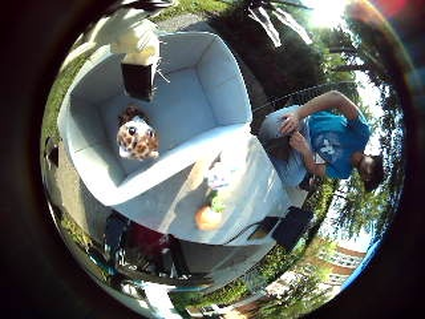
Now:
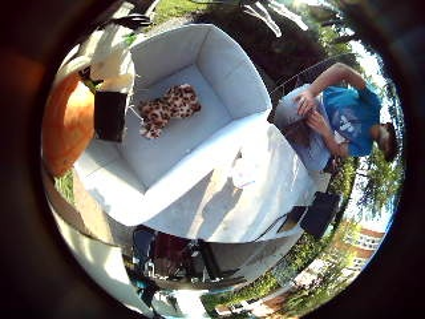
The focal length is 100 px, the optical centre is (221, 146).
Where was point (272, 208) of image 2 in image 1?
[244, 214]
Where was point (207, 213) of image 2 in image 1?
[180, 209]
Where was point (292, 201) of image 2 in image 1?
[265, 211]
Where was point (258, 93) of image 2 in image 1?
[243, 107]
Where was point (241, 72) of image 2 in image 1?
[232, 85]
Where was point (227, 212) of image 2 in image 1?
[200, 211]
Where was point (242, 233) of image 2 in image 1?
[212, 234]
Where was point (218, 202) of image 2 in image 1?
[192, 200]
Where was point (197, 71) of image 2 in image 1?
[194, 75]
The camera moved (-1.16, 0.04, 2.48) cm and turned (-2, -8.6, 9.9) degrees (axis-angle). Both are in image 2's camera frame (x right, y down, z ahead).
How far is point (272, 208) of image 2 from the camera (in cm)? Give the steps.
Same point in image 1: (244, 214)
Lens distortion: too large to triangulate
Depth ≈ 44.8 cm
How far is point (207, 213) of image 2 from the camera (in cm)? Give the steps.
Same point in image 1: (180, 209)
Lens distortion: too large to triangulate
Depth ≈ 31.5 cm
